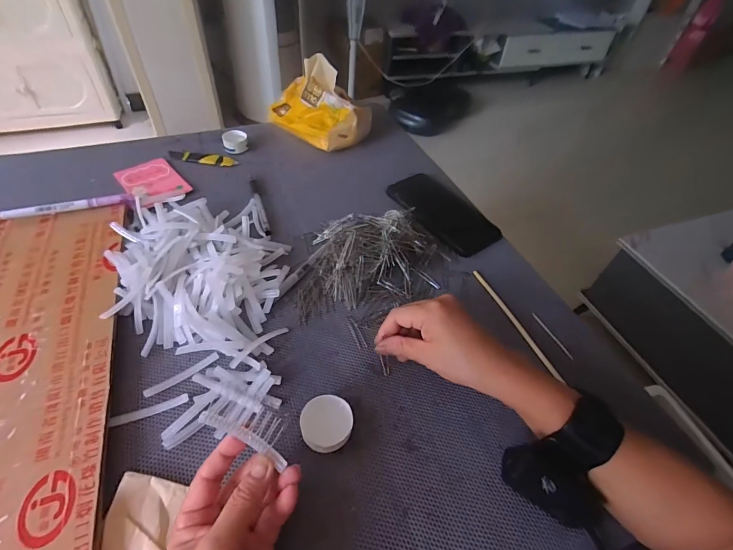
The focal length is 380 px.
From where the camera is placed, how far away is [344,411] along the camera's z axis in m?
0.316

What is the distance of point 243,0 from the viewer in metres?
1.722

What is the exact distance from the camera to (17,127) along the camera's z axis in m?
1.853

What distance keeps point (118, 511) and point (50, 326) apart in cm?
18.9

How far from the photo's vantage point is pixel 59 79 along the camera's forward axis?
1775 mm

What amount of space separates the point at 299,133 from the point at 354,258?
31.1 cm

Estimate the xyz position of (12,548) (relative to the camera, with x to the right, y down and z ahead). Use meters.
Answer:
(-0.234, 0.181, 0.248)

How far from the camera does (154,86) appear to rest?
1.625 meters

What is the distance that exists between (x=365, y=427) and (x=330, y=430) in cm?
3.8

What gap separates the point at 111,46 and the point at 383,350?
2.360 meters

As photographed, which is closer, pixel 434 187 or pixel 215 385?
pixel 215 385

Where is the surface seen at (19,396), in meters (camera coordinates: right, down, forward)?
(-0.290, 0.102, 0.314)

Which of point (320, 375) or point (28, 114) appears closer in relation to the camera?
point (320, 375)

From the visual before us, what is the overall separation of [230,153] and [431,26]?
2.286m

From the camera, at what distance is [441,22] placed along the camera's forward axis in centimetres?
235.4

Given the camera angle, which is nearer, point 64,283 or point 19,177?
point 64,283

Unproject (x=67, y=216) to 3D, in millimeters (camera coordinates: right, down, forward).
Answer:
(-358, -70, 449)

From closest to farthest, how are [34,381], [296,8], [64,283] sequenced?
1. [34,381]
2. [64,283]
3. [296,8]

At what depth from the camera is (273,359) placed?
14.35 inches

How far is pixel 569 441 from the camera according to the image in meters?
0.285

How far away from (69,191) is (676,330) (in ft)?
4.659

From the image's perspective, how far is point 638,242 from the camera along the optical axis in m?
1.087

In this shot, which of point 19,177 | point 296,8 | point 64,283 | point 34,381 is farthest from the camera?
point 296,8
